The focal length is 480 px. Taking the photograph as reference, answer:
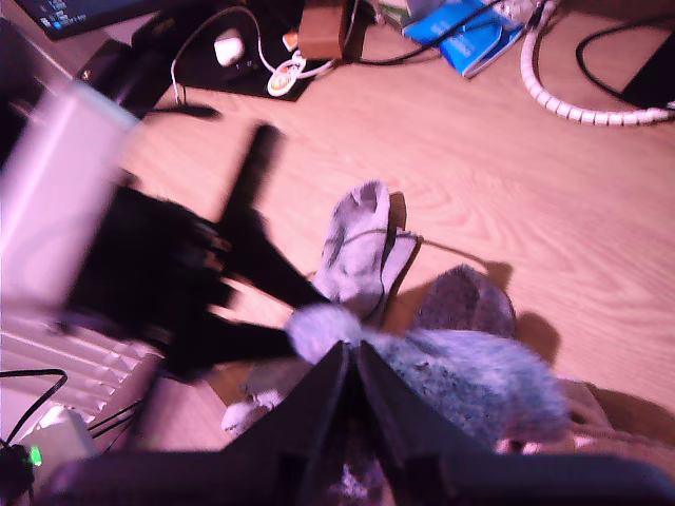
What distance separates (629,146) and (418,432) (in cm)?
41.8

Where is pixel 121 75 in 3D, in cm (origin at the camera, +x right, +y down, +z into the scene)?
(-36.2, -29.3, 77.9)

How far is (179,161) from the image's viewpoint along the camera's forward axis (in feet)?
2.228

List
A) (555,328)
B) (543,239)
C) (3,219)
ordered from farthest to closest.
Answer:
(543,239) → (555,328) → (3,219)

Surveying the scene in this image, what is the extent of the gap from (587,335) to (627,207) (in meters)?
0.114

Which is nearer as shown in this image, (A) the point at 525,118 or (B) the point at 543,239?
(B) the point at 543,239

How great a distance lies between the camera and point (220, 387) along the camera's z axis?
0.471 m

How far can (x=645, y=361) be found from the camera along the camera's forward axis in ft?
1.086

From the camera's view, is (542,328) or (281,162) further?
(281,162)

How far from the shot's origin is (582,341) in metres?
0.353

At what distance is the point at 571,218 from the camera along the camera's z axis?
0.401 metres

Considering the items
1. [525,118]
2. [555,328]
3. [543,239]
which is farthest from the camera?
[525,118]

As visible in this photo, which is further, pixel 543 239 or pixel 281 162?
pixel 281 162

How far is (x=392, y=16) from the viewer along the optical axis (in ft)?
1.910

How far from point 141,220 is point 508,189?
0.339 meters

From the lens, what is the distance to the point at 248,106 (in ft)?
2.199

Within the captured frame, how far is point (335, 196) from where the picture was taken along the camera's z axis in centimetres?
52.4

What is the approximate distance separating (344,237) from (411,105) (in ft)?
0.578

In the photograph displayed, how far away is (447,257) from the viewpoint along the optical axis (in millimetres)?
432

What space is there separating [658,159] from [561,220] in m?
0.090

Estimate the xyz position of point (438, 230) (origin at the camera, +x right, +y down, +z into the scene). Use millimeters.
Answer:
(88, -24, 449)

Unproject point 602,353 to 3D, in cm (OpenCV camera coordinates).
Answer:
(18.5, 7.0, 34.4)

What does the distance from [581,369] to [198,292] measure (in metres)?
0.281
